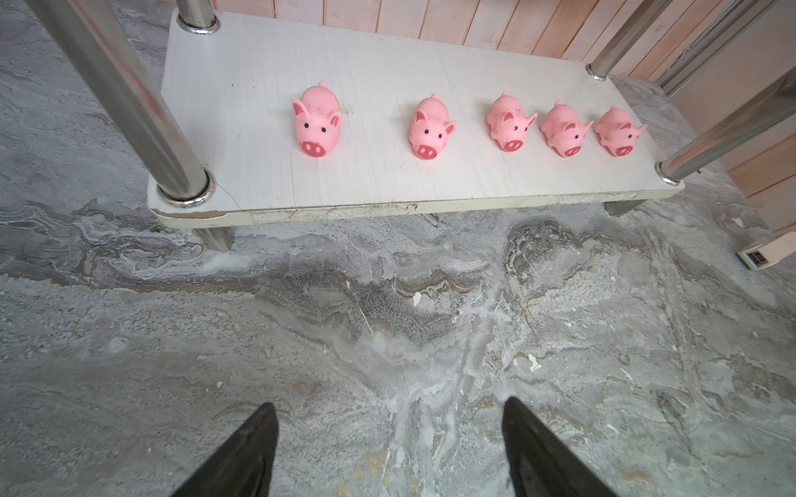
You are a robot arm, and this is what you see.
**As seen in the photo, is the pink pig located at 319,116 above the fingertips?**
Yes.

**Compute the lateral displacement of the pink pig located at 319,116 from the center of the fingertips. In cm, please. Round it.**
5cm left.

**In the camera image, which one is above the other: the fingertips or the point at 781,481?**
The fingertips.

